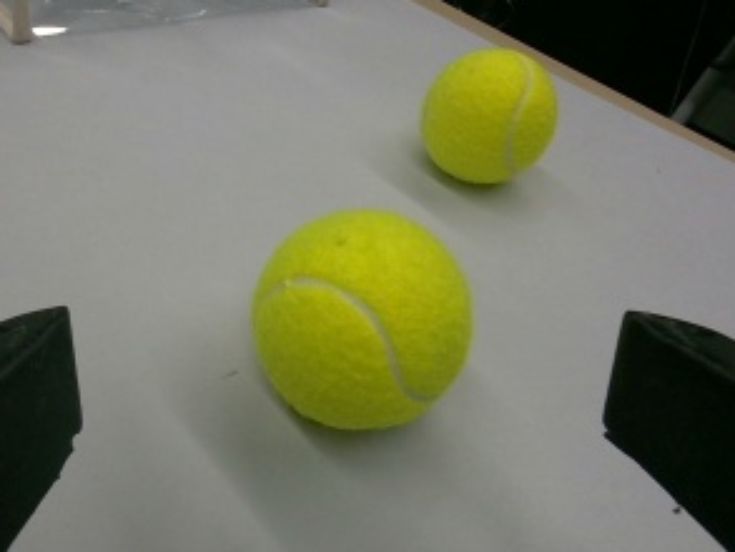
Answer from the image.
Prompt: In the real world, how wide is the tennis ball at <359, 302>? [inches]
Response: 2.4 in, roughly.

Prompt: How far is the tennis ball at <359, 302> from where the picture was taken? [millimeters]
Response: The depth is 138 mm.

